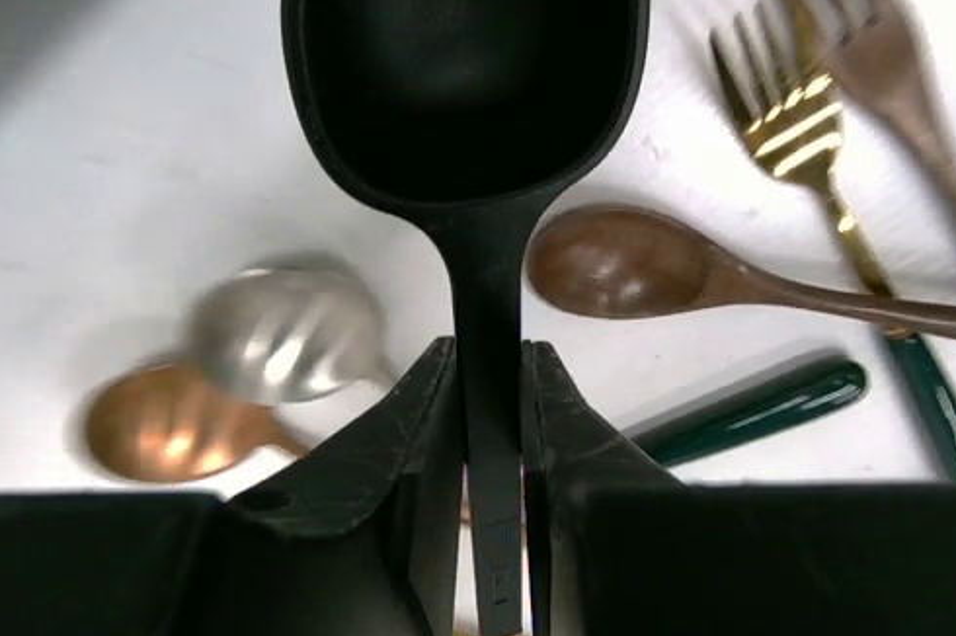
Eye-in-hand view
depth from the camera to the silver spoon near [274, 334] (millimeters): 193
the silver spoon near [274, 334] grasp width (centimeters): 5.0
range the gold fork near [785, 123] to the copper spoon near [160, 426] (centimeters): 18.1
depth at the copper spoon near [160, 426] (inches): 8.0
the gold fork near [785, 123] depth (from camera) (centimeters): 18.8
